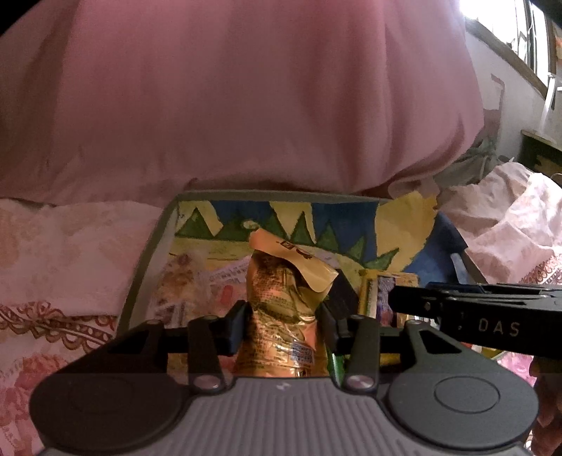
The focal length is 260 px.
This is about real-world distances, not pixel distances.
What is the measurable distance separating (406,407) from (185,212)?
1.040 ft

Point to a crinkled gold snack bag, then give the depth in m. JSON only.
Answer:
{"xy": [281, 316], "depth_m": 0.137}

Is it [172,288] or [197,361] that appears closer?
[197,361]

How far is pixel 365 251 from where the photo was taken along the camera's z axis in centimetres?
30.8

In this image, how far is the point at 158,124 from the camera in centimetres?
40.1

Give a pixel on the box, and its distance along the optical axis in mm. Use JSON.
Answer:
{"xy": [148, 259], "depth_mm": 223}

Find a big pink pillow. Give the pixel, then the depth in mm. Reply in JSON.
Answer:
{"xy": [246, 105], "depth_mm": 409}

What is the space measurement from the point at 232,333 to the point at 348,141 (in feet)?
1.295

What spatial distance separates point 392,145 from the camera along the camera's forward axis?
412 millimetres

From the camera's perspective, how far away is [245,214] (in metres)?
0.326

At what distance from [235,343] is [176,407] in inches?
2.39

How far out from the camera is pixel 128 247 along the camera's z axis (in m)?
0.240

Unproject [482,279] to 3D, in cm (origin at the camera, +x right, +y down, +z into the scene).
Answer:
(22.5, 4.1, 23.5)

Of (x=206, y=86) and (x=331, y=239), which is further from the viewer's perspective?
(x=206, y=86)

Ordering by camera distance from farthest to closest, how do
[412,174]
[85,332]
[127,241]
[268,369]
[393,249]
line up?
[412,174]
[393,249]
[127,241]
[85,332]
[268,369]

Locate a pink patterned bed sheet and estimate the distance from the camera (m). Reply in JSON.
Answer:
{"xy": [62, 252], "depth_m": 0.220}

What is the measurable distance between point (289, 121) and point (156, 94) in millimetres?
249

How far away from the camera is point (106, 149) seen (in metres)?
0.391

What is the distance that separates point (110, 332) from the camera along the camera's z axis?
0.554 feet

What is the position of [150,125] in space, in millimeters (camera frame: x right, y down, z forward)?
(-247, -218, 397)

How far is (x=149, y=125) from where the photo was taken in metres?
0.397
